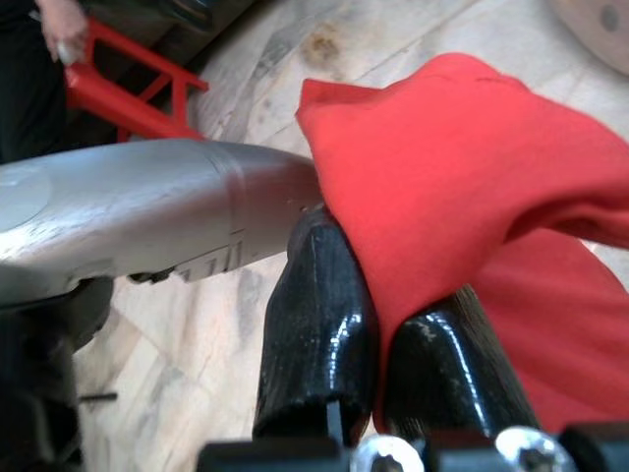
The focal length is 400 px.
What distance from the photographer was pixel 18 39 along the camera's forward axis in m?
0.889

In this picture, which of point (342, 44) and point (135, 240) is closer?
point (135, 240)

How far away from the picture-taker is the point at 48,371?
7.52 inches

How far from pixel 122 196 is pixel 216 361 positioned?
34.40 inches

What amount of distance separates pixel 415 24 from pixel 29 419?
96.0 cm

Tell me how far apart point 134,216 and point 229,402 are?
2.791 feet

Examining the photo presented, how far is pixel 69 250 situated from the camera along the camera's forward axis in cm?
20.6

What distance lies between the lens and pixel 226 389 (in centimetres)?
96.2

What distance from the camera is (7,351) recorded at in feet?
0.600

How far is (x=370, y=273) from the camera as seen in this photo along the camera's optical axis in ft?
0.199

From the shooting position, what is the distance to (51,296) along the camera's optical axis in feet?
0.701

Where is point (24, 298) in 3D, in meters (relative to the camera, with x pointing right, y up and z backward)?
(-0.153, -0.035, -0.208)

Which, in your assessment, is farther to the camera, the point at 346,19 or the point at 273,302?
the point at 346,19

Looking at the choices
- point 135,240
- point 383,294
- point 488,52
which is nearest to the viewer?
point 383,294

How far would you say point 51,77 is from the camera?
0.918 metres

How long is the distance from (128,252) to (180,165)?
0.059m

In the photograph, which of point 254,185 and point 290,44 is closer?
point 254,185

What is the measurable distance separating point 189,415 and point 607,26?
1.140 meters

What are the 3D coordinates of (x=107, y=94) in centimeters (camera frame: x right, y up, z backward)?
(-52.3, 34.5, -99.5)

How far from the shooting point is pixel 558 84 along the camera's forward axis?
701 millimetres

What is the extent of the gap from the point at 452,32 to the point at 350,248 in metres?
0.935

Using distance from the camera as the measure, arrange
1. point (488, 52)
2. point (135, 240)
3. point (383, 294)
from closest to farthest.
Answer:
point (383, 294) < point (135, 240) < point (488, 52)

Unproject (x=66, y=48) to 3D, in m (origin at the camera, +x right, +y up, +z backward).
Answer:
(-0.581, 0.427, -0.921)
